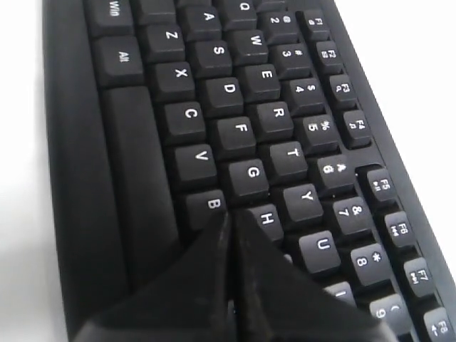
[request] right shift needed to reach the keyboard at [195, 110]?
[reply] no
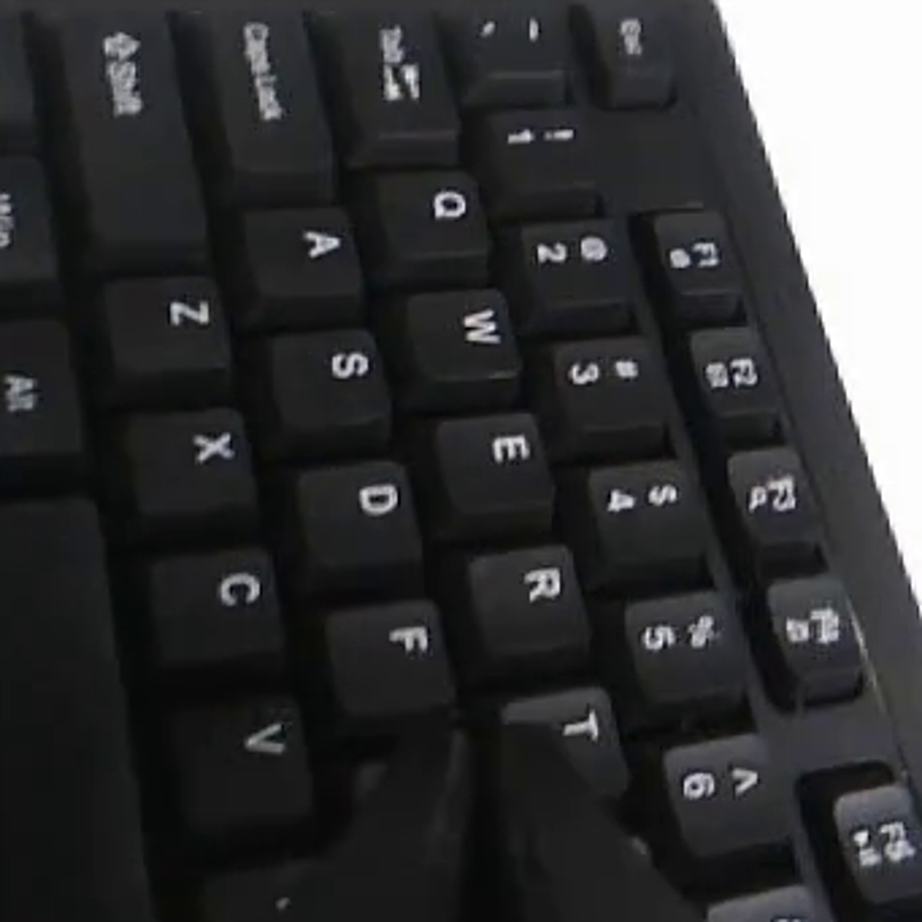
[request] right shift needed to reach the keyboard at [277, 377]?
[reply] no
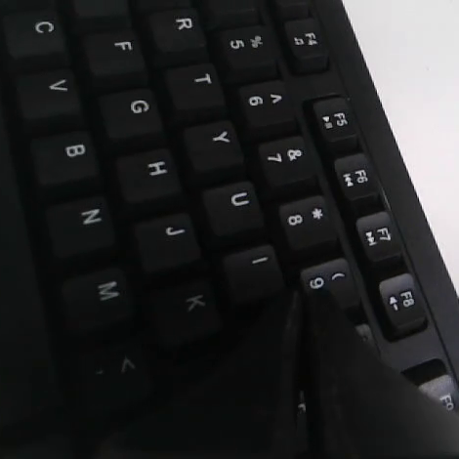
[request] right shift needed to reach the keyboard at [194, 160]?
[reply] no
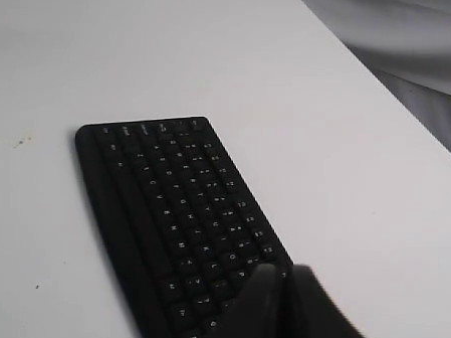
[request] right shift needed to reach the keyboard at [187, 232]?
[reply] no
